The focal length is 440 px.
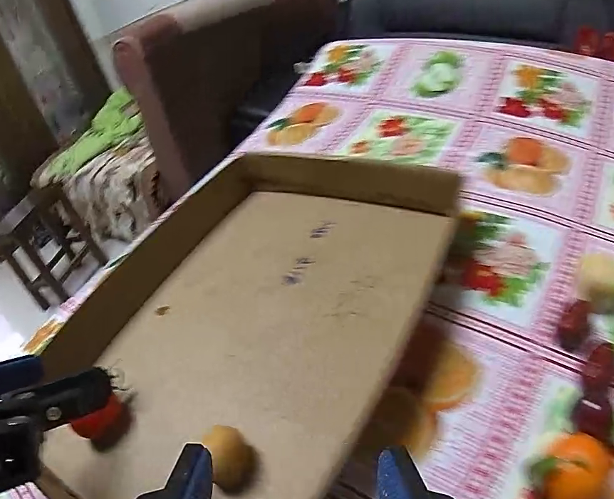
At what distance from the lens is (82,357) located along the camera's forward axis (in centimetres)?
27.0

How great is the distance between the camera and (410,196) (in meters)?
0.322

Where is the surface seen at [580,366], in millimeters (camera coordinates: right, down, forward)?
(150, 56, 198)

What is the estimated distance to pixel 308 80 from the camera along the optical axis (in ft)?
1.769

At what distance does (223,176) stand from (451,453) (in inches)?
11.44

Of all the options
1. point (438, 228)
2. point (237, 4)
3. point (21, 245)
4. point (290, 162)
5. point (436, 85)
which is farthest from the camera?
point (21, 245)

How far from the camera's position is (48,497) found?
15.6 cm

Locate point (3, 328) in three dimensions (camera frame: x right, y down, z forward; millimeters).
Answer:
(-1546, 323, 1821)

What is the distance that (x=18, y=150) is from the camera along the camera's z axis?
2518 millimetres

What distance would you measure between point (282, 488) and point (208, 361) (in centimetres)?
9.6

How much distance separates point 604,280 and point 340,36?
1.621 metres

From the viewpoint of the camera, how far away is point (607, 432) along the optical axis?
5.91 inches

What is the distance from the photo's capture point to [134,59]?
116.3cm

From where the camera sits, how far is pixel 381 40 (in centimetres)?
54.0

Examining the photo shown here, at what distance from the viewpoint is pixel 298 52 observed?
159.3 centimetres

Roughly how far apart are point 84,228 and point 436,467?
6.603 feet

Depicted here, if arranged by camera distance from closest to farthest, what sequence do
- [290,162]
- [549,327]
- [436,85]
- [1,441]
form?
[1,441] → [549,327] → [290,162] → [436,85]

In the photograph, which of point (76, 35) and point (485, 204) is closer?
point (485, 204)

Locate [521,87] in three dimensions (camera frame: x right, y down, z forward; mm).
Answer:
(225, -183, 408)

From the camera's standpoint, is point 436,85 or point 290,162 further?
point 436,85

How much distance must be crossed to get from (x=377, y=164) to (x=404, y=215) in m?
0.043

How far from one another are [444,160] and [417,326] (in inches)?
7.39
